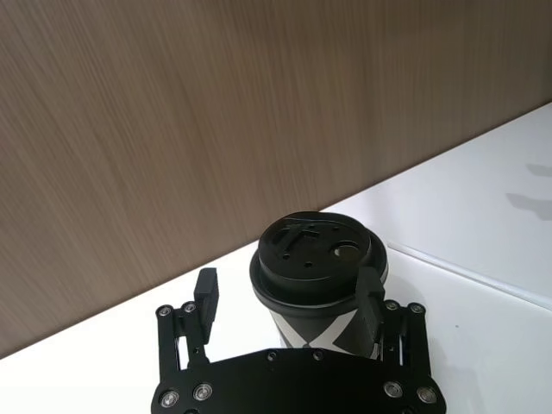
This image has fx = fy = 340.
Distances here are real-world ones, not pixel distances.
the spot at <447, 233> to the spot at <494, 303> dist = 0.10 m
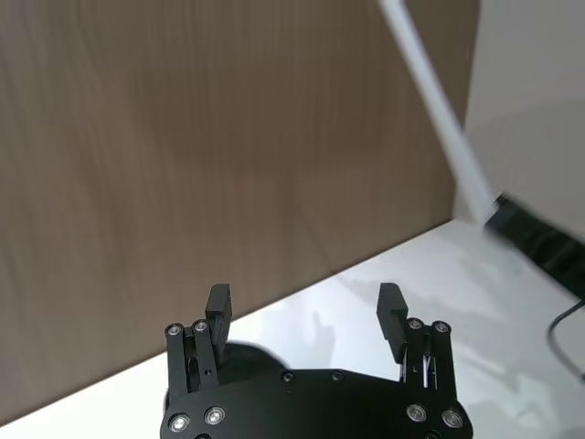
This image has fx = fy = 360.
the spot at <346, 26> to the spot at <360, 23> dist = 0.02 m
